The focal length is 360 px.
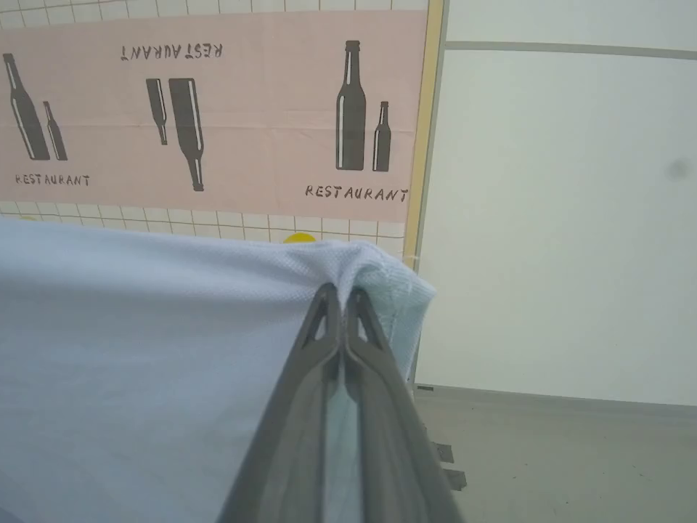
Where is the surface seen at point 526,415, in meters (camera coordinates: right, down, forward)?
(0.483, 0.417, 0.987)

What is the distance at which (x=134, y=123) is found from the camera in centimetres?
60.4

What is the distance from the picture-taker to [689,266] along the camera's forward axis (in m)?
0.774

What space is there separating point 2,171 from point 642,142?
1.257m

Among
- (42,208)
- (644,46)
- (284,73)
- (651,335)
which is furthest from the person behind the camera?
(651,335)

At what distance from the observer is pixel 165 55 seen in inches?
21.85

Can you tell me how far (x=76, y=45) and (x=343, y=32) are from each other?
0.456 m

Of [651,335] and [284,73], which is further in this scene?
[651,335]

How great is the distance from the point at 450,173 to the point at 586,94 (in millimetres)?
269

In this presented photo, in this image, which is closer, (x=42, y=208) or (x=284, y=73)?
(x=284, y=73)

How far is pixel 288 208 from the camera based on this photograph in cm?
63.7

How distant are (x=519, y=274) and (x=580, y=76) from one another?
403 millimetres

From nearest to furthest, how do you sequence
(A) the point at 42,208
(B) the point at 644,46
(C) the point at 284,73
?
(C) the point at 284,73 → (B) the point at 644,46 → (A) the point at 42,208

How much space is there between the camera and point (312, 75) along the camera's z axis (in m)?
0.543

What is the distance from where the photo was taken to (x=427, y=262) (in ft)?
2.755

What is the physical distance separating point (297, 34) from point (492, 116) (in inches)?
15.51

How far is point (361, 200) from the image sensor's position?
616 millimetres

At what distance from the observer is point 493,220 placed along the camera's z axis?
781mm

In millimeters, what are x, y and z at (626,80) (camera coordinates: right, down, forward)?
(494, -321, 641)

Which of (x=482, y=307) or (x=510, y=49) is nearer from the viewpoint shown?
(x=510, y=49)

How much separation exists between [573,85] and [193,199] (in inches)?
28.44

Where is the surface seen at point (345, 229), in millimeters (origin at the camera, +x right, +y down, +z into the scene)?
(-5, -57, 641)

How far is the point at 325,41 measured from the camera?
52.1 centimetres
